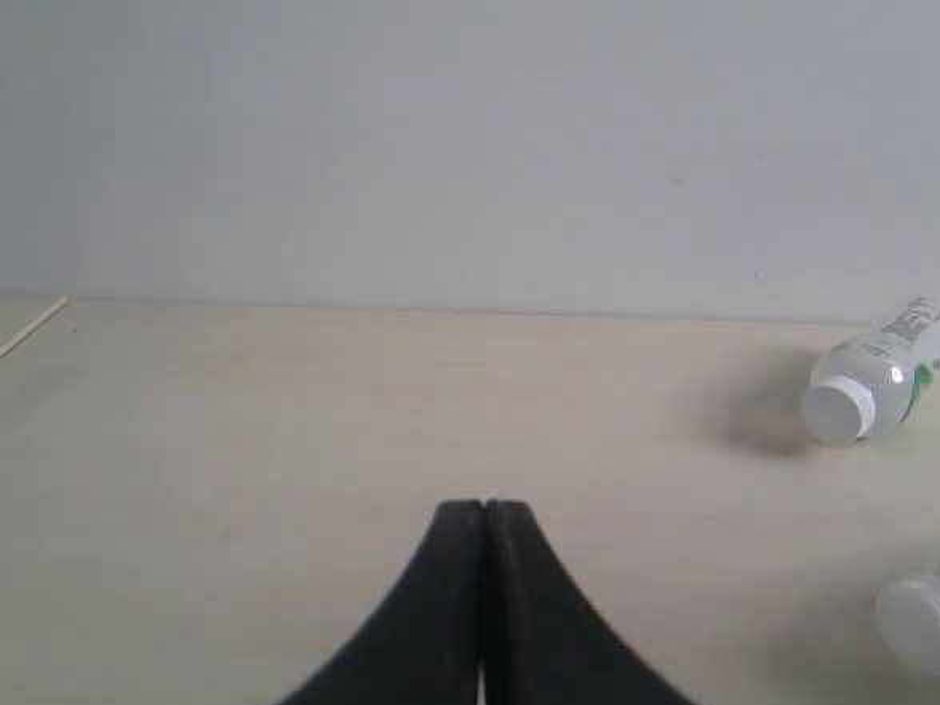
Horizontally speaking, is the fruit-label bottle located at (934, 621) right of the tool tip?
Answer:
Yes.
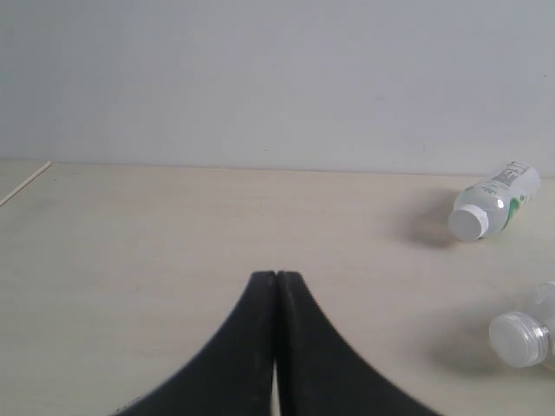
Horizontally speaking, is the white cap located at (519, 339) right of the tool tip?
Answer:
Yes.
